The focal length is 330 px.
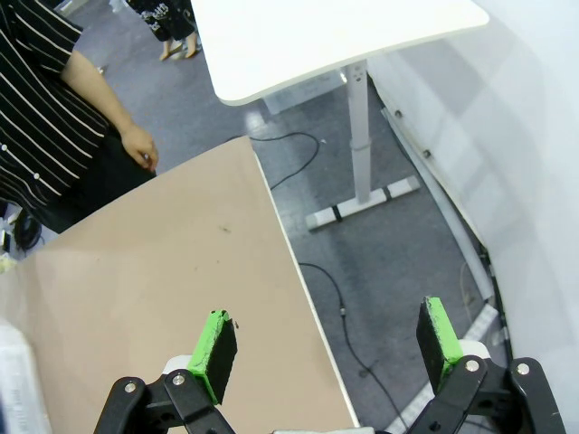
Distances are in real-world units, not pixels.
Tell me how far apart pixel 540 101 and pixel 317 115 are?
51.82 inches

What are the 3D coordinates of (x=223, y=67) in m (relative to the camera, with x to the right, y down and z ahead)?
(-0.110, -0.285, 0.536)

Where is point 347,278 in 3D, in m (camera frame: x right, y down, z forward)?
(0.261, 0.214, 1.329)

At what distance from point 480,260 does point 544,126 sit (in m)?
0.792

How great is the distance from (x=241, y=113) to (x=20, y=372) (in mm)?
1719

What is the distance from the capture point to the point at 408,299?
4.024 feet

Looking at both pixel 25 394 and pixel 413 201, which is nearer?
pixel 25 394

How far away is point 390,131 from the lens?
60.78 inches

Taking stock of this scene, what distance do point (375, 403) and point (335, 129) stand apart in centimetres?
128.8

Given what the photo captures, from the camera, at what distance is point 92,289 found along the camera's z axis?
0.481 metres

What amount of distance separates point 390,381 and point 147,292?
102.9cm

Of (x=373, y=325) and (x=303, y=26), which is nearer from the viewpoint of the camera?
(x=303, y=26)

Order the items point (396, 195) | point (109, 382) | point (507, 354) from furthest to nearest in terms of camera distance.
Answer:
point (396, 195) → point (507, 354) → point (109, 382)

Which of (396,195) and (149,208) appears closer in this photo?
(149,208)

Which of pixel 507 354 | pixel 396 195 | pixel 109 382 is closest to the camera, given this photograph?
pixel 109 382

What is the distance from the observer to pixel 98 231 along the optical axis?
0.531 meters

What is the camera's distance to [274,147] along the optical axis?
1.684m

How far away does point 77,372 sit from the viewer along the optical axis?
425 millimetres

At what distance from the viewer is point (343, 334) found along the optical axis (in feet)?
4.088

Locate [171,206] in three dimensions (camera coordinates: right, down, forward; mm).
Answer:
(-179, -32, 501)

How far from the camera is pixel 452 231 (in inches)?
49.64

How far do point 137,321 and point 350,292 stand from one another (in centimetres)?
100.3

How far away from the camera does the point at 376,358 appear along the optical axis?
3.843ft
